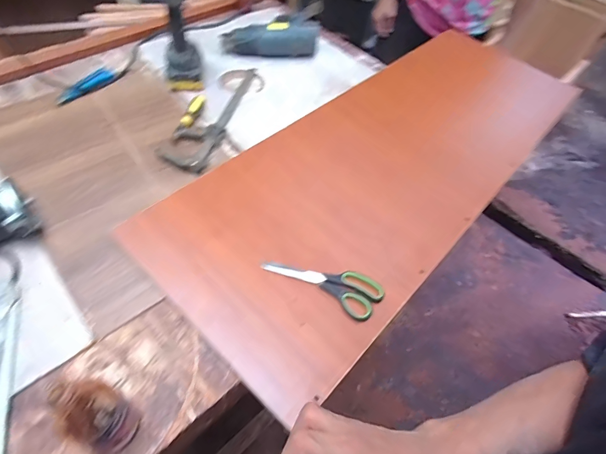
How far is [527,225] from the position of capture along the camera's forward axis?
6.545 ft

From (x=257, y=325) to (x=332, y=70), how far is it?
0.74 metres

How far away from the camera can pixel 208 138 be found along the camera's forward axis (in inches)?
29.80

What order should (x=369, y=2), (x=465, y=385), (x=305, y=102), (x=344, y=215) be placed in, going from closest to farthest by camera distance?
(x=344, y=215) → (x=305, y=102) → (x=465, y=385) → (x=369, y=2)

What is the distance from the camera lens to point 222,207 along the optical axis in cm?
64.9

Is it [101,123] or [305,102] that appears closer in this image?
[101,123]

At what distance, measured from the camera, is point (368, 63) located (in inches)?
40.15

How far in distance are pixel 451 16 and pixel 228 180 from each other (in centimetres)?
115.8

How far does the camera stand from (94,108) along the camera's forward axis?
0.79 m

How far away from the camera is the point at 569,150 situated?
7.817ft

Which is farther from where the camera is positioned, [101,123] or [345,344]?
[101,123]

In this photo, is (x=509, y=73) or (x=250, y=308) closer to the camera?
(x=250, y=308)

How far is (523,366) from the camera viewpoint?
1.42m

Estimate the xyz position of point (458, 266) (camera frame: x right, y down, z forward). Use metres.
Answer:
(0.717, 0.183, 1.684)

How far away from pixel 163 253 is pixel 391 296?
0.36 m

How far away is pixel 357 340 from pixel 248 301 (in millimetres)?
171

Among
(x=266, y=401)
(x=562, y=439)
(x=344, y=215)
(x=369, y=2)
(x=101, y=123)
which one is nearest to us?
(x=562, y=439)

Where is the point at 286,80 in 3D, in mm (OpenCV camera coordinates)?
(-42, -381, 947)

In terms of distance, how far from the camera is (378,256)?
2.083 ft

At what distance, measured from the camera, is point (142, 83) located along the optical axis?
2.861 ft

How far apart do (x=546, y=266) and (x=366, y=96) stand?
1429mm

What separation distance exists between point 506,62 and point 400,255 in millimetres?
842

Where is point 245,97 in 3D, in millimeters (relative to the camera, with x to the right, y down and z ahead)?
(-140, -316, 891)
